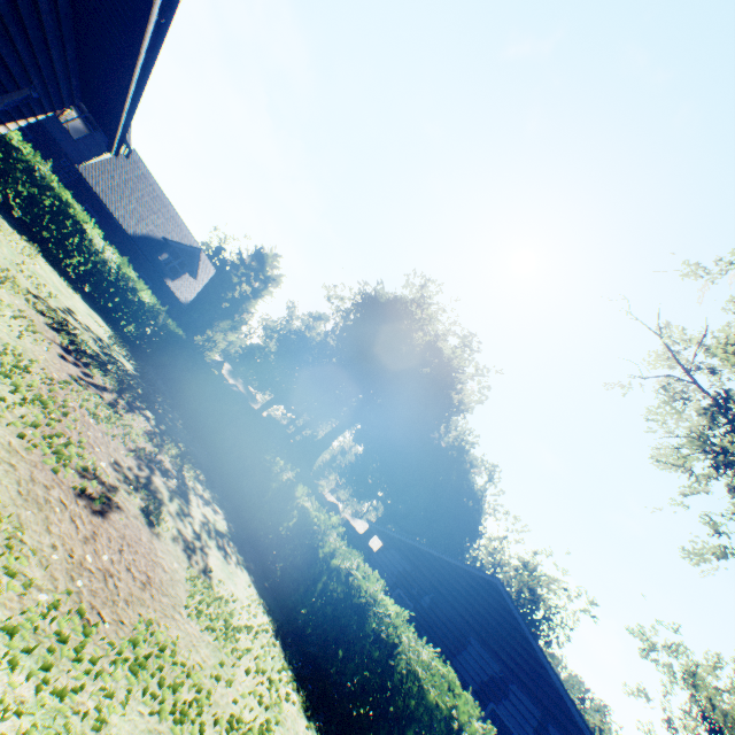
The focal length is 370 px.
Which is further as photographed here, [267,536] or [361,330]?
[361,330]

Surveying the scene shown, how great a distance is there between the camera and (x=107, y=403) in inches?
372

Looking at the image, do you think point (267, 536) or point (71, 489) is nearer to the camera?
point (71, 489)

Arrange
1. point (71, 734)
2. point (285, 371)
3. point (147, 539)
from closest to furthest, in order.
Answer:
point (71, 734) < point (147, 539) < point (285, 371)

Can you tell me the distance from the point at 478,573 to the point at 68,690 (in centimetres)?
1494

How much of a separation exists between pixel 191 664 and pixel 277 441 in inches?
1211

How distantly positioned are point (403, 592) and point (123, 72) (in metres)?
18.4

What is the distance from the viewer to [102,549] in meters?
5.05

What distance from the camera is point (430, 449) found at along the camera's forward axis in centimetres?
4922

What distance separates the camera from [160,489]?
8227 mm

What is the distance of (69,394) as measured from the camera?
296 inches

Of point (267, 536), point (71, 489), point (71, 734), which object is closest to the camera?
point (71, 734)

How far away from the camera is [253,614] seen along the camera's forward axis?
774cm

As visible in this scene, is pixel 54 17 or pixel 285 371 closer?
pixel 54 17

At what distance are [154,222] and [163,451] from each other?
2455cm

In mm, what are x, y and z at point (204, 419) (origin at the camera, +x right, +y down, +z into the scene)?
(-7918, 2546, 17906)

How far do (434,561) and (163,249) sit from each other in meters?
28.1

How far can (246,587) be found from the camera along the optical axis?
8.56 m

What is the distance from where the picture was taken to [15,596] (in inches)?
140

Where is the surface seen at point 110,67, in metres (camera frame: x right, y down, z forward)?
(-4.03, -4.72, 5.77)

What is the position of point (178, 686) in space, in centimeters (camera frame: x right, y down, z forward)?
(-218, 368, 424)

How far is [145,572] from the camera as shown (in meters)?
5.46

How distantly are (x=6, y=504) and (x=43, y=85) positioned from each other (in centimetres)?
852
